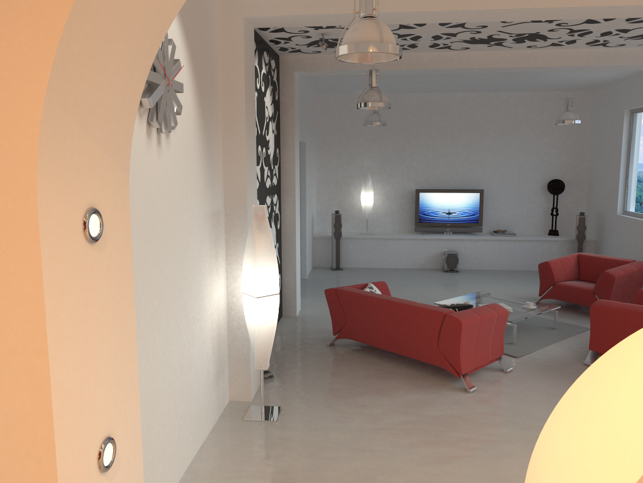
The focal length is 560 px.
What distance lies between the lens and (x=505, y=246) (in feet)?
36.0

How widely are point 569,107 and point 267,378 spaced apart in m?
6.39

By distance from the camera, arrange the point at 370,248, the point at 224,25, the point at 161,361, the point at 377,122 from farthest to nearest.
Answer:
1. the point at 370,248
2. the point at 377,122
3. the point at 224,25
4. the point at 161,361

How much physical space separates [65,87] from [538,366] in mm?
5586

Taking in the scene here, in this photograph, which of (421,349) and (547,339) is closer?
(421,349)

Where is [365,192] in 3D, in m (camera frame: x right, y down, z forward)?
(0.90, -0.99, 11.30)

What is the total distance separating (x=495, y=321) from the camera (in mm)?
5533

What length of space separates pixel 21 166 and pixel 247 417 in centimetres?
374

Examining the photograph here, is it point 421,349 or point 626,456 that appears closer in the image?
point 626,456

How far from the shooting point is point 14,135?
132 cm

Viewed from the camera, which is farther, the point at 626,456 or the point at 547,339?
the point at 547,339

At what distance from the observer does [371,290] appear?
628 centimetres

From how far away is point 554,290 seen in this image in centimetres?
803

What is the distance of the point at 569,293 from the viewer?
7.84m

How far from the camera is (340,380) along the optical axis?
5.47 meters

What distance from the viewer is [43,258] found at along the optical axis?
53.7 inches

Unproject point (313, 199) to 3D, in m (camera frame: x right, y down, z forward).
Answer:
(-0.16, -0.86, 11.34)

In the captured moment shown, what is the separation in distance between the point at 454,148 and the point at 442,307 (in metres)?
6.71

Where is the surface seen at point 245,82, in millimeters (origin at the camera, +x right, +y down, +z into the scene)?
(-634, -1323, 4628)

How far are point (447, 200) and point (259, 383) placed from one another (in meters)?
7.11

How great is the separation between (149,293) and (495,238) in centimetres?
887

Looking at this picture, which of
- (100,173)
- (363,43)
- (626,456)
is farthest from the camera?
(363,43)

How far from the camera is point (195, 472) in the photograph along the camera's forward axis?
12.7 ft
